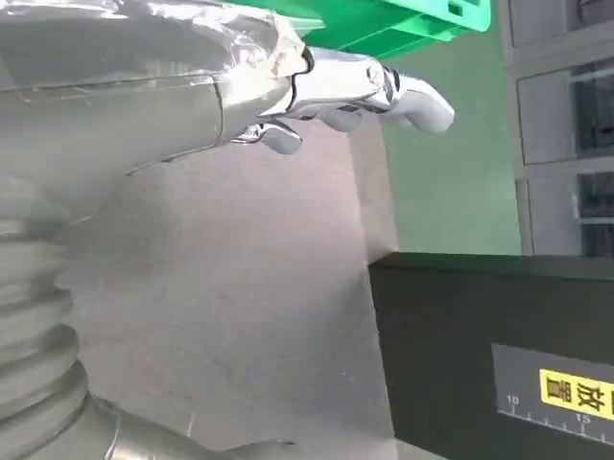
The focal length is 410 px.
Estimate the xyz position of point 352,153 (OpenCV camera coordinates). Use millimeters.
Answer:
(32, -53, 286)

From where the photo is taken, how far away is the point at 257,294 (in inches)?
8.99

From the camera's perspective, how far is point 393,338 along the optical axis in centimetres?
29.1

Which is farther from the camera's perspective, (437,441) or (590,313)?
(437,441)

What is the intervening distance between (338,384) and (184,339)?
119 mm

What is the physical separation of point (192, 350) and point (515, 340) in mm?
175

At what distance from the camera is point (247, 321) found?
224mm

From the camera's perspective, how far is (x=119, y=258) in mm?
178

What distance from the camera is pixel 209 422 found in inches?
8.18

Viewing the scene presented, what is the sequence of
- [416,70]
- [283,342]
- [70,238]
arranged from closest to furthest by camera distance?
[70,238] → [283,342] → [416,70]

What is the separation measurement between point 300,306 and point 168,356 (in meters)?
0.083

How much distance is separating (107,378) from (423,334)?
186 millimetres

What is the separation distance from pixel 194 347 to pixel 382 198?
177 millimetres

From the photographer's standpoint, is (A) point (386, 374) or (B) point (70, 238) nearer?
(B) point (70, 238)

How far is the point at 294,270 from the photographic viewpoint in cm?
24.8

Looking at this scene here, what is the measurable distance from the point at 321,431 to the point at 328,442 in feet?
0.039

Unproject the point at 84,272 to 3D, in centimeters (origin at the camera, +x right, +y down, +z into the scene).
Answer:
(-8.6, 1.7, 17.0)

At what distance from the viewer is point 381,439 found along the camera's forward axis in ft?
1.004

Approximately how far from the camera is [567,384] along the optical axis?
205 millimetres

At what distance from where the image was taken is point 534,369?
0.712 feet

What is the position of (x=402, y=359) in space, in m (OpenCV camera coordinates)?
(0.069, 0.093, 0.289)

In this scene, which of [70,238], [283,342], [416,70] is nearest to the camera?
[70,238]
